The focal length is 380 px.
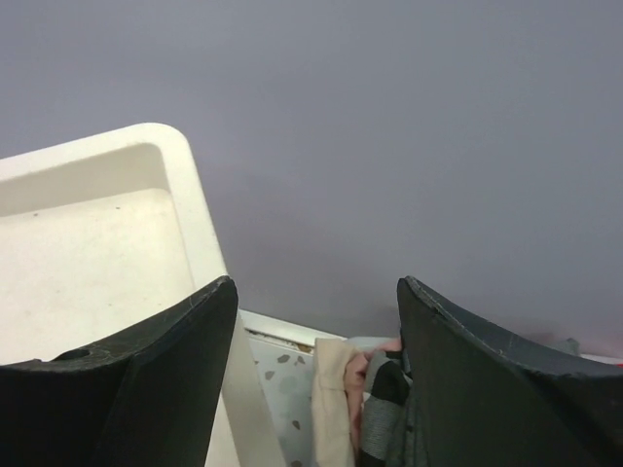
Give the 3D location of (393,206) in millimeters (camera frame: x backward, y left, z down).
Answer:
(-284, -55, -24)

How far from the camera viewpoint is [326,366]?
30.8 cm

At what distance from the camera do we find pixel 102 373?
0.06m

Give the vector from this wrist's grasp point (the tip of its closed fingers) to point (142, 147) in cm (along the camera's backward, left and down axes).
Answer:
(-4.2, 8.8, -6.4)

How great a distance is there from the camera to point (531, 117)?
0.20 meters

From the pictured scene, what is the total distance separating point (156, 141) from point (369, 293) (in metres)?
0.26

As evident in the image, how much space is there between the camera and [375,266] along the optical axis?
352 mm

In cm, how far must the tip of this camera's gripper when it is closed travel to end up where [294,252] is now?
21.7

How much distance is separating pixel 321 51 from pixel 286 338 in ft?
1.09

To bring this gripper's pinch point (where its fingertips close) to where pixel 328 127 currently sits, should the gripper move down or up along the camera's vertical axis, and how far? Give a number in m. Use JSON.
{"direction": "up", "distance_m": 0.088}

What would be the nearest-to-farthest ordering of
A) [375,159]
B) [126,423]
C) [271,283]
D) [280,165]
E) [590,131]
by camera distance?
1. [126,423]
2. [590,131]
3. [375,159]
4. [280,165]
5. [271,283]

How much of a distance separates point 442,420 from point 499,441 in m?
0.03

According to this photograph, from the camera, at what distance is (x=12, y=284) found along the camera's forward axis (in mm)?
180

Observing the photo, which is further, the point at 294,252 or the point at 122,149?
the point at 294,252

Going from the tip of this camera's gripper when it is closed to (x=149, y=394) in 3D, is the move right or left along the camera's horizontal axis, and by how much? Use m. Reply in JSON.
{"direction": "left", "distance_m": 0.032}

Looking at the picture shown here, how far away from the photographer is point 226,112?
0.821ft

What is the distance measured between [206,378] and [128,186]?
0.448 feet

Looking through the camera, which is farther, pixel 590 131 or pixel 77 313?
pixel 590 131

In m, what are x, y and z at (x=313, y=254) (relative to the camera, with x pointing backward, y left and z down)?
(-0.360, 0.005, 0.014)

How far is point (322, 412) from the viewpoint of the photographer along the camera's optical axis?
0.28 m

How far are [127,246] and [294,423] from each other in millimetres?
277

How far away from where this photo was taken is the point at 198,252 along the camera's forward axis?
166mm

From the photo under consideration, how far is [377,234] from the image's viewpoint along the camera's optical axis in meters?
0.32

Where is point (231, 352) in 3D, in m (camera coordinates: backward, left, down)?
(-0.159, 0.037, 0.047)

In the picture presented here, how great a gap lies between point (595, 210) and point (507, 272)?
0.09m

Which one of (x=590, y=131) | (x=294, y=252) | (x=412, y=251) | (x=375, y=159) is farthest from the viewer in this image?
(x=294, y=252)

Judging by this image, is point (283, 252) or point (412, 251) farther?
point (283, 252)
